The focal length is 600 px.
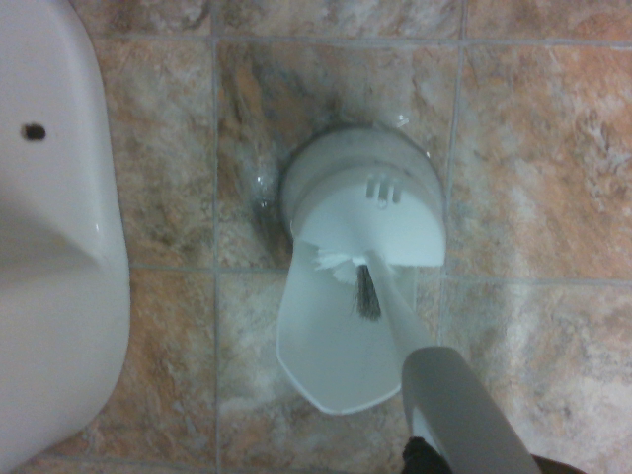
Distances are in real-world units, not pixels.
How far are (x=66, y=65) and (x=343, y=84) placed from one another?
0.216 m

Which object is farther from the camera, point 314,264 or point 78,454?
point 78,454

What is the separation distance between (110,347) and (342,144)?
261 millimetres

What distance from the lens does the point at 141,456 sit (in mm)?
562

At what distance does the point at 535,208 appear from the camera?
0.494 m

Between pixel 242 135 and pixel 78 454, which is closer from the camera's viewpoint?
pixel 242 135

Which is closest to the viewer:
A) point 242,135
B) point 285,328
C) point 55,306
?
point 285,328

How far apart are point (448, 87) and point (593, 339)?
0.817 ft

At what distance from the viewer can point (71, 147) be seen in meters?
0.483

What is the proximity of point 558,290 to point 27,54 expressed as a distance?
1.538ft

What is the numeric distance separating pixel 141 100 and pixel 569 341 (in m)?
0.413

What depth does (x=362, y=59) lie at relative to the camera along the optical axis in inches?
18.83

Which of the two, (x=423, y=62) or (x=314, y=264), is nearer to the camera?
(x=314, y=264)

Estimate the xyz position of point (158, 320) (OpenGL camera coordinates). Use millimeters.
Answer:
(-142, -80, -533)

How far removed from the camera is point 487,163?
1.601 feet

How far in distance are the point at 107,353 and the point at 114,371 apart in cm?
3.2

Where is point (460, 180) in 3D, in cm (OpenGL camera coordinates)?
(11.7, 4.1, -49.2)

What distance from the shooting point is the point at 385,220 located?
32.1cm

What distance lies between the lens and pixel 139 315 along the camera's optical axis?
533mm

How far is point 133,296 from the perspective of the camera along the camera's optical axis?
529 millimetres

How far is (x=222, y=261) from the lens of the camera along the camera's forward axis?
518 mm

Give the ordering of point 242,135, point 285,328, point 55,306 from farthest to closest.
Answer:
point 242,135, point 55,306, point 285,328

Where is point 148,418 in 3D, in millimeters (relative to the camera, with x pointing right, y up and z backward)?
(-156, -173, -554)
